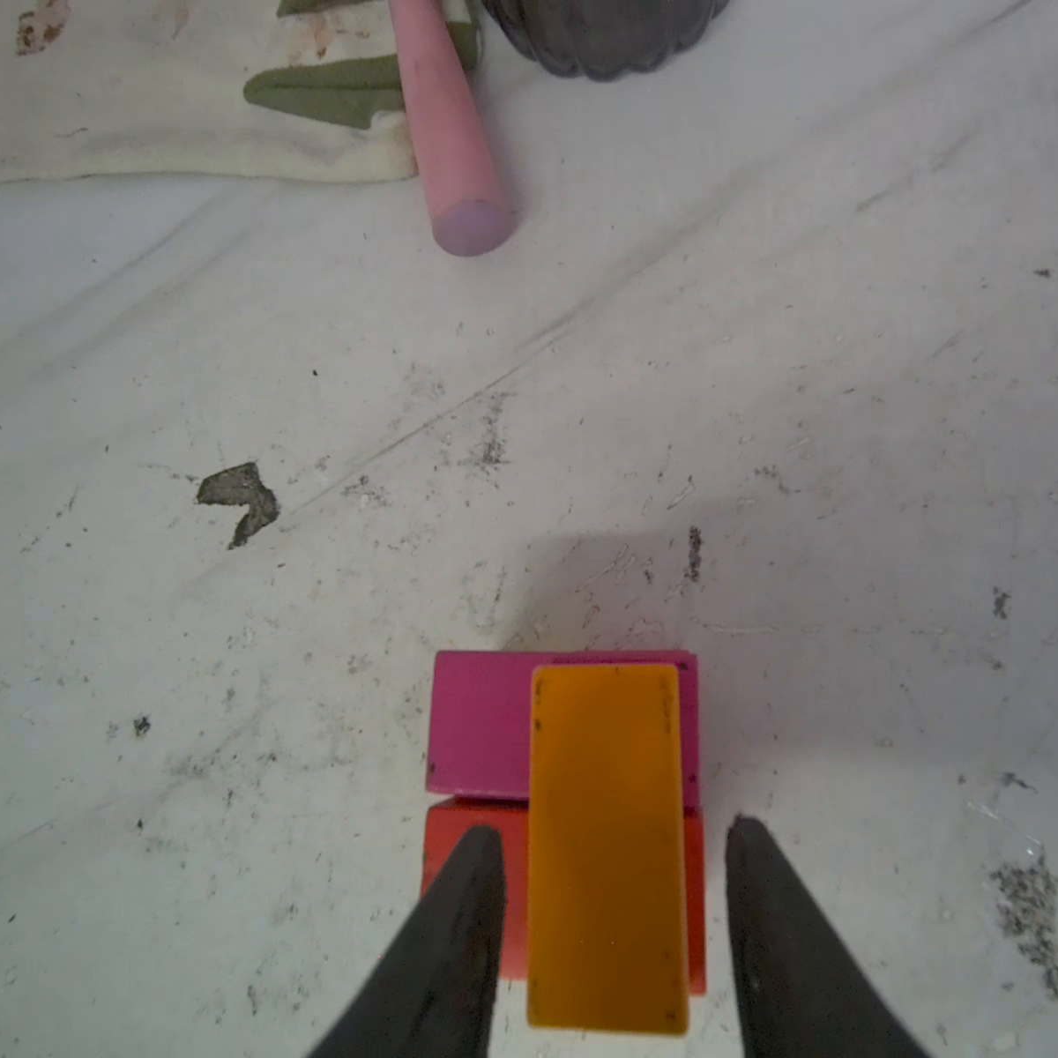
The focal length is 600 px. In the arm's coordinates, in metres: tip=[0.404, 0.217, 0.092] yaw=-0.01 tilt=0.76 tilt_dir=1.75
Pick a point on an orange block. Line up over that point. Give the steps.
Orange block: at (608, 872)
Going straight down, the gripper lands at: (617, 825)
Gap right in the picture ≈ -0.002 m
Gap up in the picture ≈ -0.008 m
Picture right, in the arm's axes = (cos(yaw), sin(yaw)) = (cos(-0.01), sin(-0.01)) = (1.000, -0.010)
Picture up, in the arm's axes = (-sin(yaw), cos(yaw)) = (0.010, 1.000)
Move = gap right * picture right + gap up * picture up = -0.002 * (1.000, -0.010) + (-0.008) * (0.010, 1.000) = (-0.002, -0.008) m
New position = tip + move = (0.404, 0.217) + (-0.002, -0.008) = (0.402, 0.209) m
Length of the move = sqrt((-0.002)^2 + (-0.008)^2) = 0.008 m
Lined up before the move (within 0.02 m)? 0.008 < 0.02, so yes
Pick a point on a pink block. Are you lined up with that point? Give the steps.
Pink block: at (479, 699)
Going straight down, the gripper lands at: (617, 825)
Gap right in the picture ≈ -0.033 m
Gap up in the picture ≈ 0.022 m
Picture right, in the arm's axes = (cos(yaw), sin(yaw)) = (cos(-0.01), sin(-0.01)) = (1.000, -0.010)
Picture up, in the arm's axes = (-sin(yaw), cos(yaw)) = (0.010, 1.000)
Move = gap right * picture right + gap up * picture up = -0.033 * (1.000, -0.010) + 0.022 * (0.010, 1.000) = (-0.033, 0.022) m
New position = tip + move = (0.404, 0.217) + (-0.033, 0.022) = (0.371, 0.239) m
Length of the move = sqrt((-0.033)^2 + 0.022^2) = 0.040 m
Lined up (within 0.02 m)? 0.040 >= 0.02, so no
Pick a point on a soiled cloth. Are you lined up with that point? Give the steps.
Soiled cloth: at (62, 85)
Going straight down, the gripper lands at: (617, 825)
Gap right in the picture ≈ -0.239 m
Gap up in the picture ≈ 0.254 m
Picture right, in the arm's axes = (cos(yaw), sin(yaw)) = (cos(-0.01), sin(-0.01)) = (1.000, -0.010)
Picture up, in the arm's axes = (-sin(yaw), cos(yaw)) = (0.010, 1.000)
Move = gap right * picture right + gap up * picture up = -0.239 * (1.000, -0.010) + 0.254 * (0.010, 1.000) = (-0.236, 0.256) m
New position = tip + move = (0.404, 0.217) + (-0.236, 0.256) = (0.168, 0.473) m
Length of the move = sqrt((-0.236)^2 + 0.256^2) = 0.348 m
Lined up (within 0.02 m)? 0.348 >= 0.02, so no
